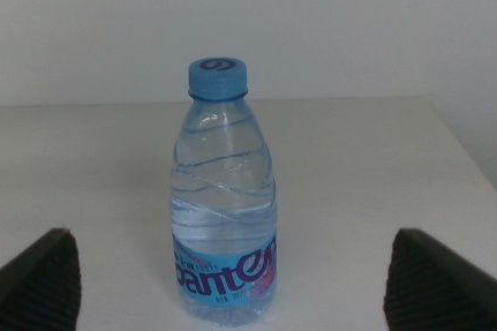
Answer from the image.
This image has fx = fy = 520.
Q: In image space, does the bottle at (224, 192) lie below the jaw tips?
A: no
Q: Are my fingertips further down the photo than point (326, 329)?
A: no
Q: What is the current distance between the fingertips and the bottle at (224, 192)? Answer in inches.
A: 6.1
